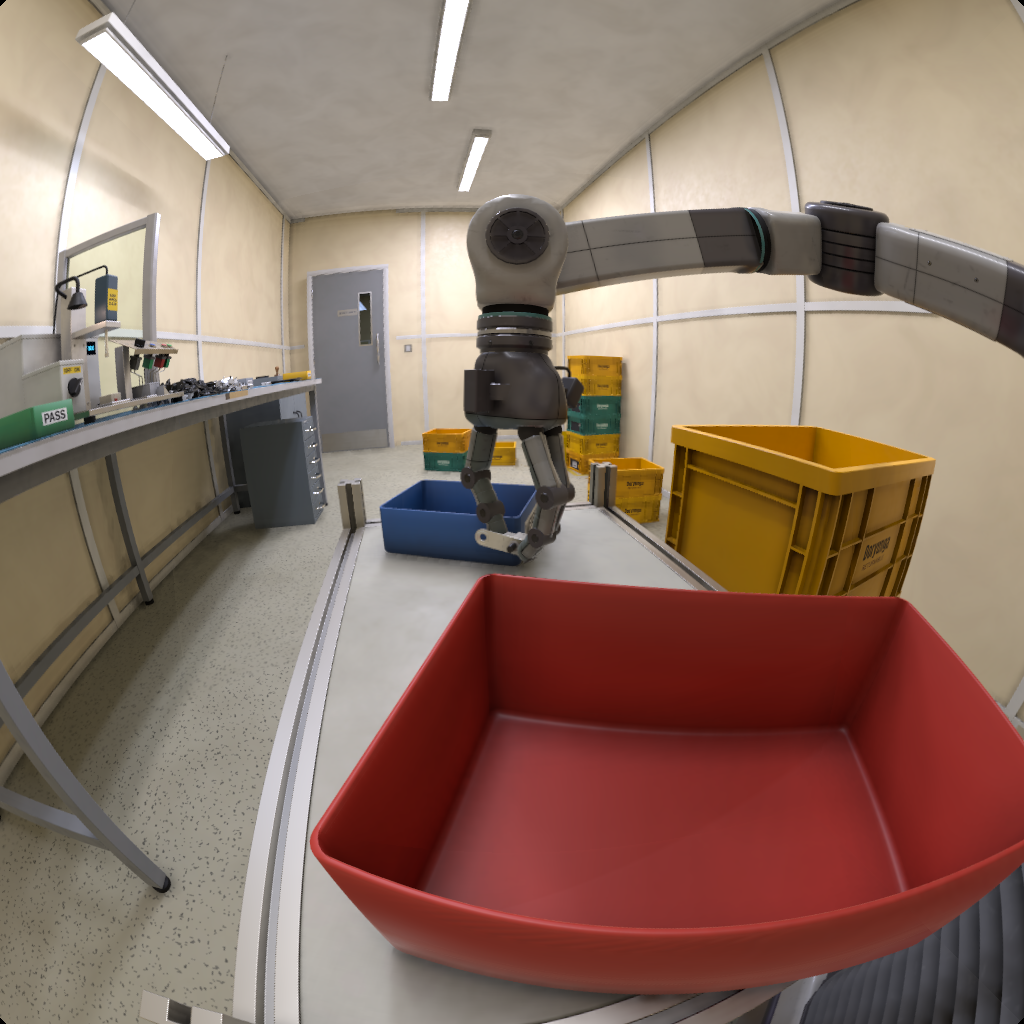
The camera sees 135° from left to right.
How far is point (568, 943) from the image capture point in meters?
0.06

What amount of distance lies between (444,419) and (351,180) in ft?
9.15

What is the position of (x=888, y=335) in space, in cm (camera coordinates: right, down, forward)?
(139.6, -65.4, 108.2)

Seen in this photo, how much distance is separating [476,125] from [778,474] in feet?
10.94

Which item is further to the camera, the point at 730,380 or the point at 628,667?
the point at 730,380

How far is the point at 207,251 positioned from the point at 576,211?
3423 mm

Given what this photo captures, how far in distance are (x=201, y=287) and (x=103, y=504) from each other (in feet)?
5.34

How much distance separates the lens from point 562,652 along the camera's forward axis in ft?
0.73

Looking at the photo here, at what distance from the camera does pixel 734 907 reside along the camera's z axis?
0.371 feet

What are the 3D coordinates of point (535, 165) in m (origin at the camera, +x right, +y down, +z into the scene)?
(0.206, -3.043, 2.959)

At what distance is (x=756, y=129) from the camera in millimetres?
1330

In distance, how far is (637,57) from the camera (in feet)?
4.44

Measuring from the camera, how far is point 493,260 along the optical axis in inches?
10.81

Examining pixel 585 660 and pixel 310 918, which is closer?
pixel 310 918

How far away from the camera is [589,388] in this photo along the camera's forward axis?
10.491 feet

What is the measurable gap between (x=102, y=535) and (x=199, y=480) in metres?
1.02

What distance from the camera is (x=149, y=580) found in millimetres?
1562

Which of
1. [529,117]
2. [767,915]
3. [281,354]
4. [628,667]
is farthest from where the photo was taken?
[281,354]

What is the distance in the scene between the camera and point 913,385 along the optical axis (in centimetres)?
102.3

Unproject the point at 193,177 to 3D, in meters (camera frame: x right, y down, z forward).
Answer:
(-1.944, -2.042, 1.563)

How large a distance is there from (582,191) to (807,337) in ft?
10.29

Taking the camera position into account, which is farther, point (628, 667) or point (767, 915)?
point (628, 667)

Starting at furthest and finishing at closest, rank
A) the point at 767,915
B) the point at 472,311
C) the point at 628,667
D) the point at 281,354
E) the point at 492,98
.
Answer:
the point at 472,311 → the point at 281,354 → the point at 492,98 → the point at 628,667 → the point at 767,915
